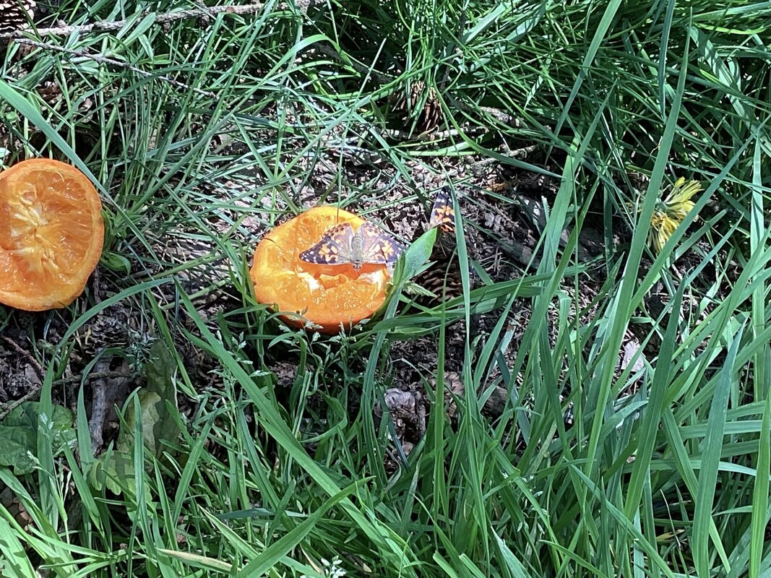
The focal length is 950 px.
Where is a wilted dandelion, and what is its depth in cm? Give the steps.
Location: (671, 212)
Endpoints: (651, 246), (691, 180)
Size in the image = √((691 − 651)² + (246 − 180)²) = 77 px
Actual size ≈ 4.0 cm
Distance = focal length × actual size ÷ size in the image = 950 × 4.0 ÷ 77 = 49.4 cm
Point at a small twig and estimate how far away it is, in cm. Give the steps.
Location: (114, 63)
Endpoints: (17, 38), (216, 95)
Size in the image = √((216 − 17)² + (95 − 38)²) = 207 px
Actual size ≈ 10.5 cm
Distance = focal length × actual size ÷ size in the image = 950 × 10.5 ÷ 207 = 48.2 cm
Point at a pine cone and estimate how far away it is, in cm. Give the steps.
Location: (423, 113)
Endpoints: (405, 94), (438, 126)
Size in the image = √((438 − 405)² + (126 − 94)²) = 46 px
Actual size ≈ 2.6 cm
Distance = focal length × actual size ÷ size in the image = 950 × 2.6 ÷ 46 = 53.7 cm
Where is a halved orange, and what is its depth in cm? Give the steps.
Location: (314, 279)
Endpoints: (261, 240), (375, 311)
Size in the image = √((375 − 261)² + (311 − 240)²) = 134 px
Actual size ≈ 6.4 cm
Distance = focal length × actual size ÷ size in the image = 950 × 6.4 ÷ 134 = 45.4 cm
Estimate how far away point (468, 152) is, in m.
0.534
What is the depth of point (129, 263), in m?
0.473
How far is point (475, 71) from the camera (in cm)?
53.1
